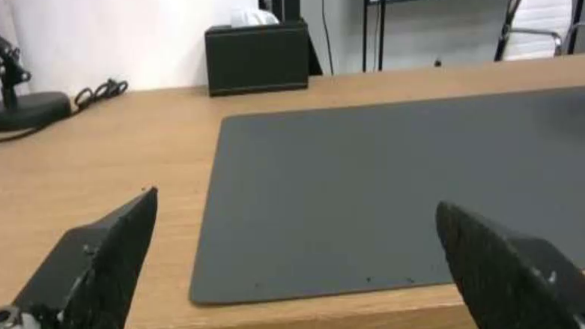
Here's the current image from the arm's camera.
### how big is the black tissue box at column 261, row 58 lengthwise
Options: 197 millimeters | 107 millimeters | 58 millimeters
197 millimeters

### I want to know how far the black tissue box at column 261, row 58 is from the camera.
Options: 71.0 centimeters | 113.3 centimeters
71.0 centimeters

